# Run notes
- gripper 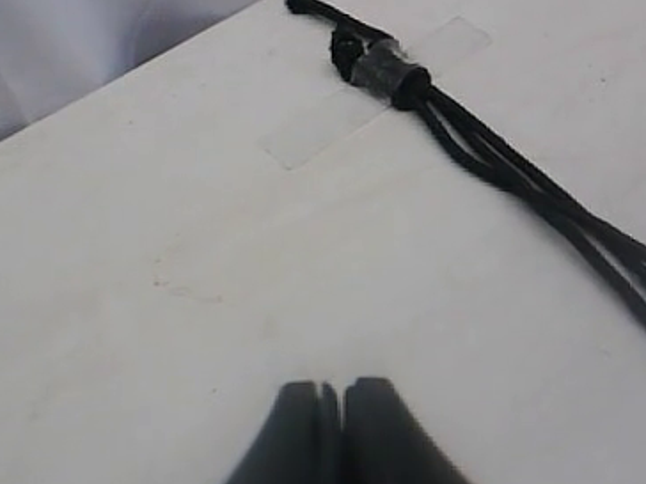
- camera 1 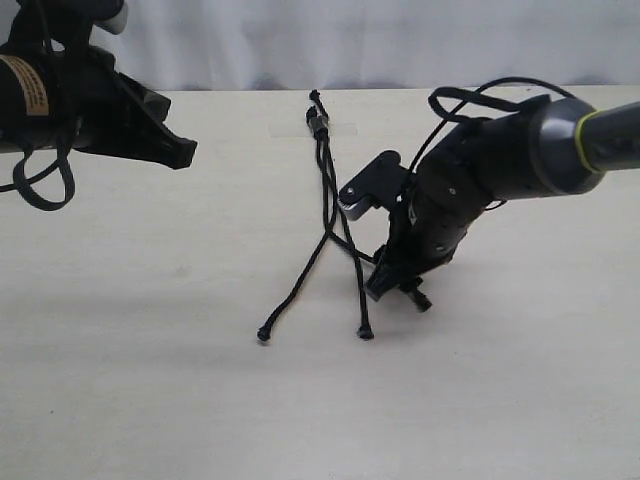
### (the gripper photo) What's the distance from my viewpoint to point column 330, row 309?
approximately 399 millimetres

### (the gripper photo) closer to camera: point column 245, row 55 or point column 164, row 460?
point column 164, row 460

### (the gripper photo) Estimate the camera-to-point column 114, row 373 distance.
approximately 401 millimetres

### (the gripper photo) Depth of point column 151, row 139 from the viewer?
approximately 490 millimetres

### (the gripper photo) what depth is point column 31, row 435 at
approximately 391 millimetres

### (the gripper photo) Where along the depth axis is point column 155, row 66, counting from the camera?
approximately 526 millimetres

